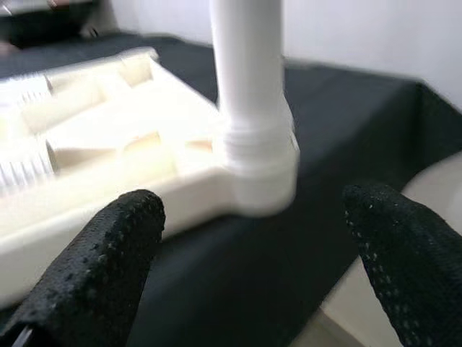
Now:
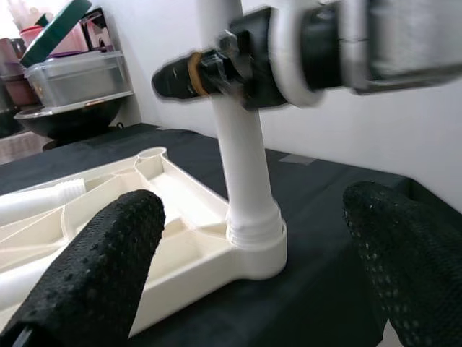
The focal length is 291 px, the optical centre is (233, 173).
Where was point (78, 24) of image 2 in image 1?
out of view
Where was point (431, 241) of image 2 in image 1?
on the gripper
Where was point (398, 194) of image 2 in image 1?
on the gripper
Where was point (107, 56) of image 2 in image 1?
out of view
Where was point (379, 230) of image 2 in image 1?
on the gripper
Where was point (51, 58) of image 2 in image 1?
out of view
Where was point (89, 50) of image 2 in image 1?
out of view
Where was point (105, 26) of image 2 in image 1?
out of view
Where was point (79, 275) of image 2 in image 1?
on the gripper
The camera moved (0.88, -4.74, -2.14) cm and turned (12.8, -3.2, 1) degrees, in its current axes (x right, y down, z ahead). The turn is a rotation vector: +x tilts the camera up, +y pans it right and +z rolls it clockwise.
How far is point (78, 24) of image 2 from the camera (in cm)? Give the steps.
In image 1: out of view, so can't triangulate
Depth ~ 90.6 cm
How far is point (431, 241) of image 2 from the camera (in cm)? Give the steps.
In image 1: it moves with the camera, so can't triangulate
Depth ~ 6.4 cm
